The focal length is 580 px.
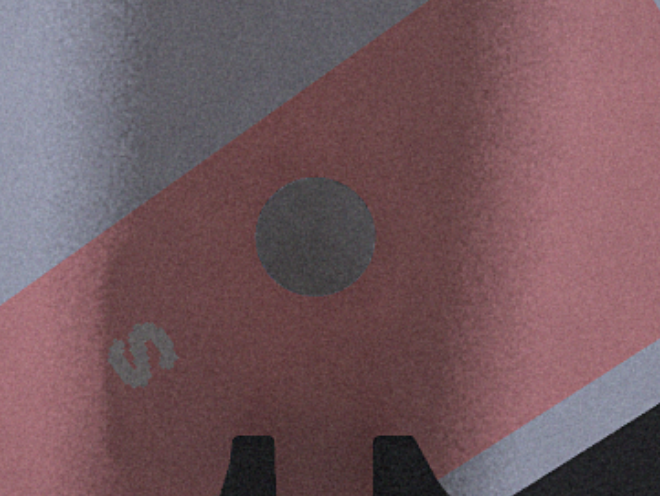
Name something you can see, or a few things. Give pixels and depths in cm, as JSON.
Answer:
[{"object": "coin", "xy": [315, 237], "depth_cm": 10.3}]

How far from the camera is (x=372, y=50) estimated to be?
10.0 cm

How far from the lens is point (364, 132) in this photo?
0.102 m

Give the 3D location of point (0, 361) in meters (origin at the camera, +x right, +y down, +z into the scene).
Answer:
(-0.061, 0.021, 0.103)

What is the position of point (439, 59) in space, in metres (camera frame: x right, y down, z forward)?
(0.019, -0.033, 0.101)

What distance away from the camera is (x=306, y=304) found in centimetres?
10.7

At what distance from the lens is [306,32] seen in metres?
0.098

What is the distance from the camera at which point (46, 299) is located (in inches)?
4.02

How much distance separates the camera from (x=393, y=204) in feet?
0.344

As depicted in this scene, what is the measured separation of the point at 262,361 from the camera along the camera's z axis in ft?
0.353

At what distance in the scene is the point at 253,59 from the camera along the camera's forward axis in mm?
98
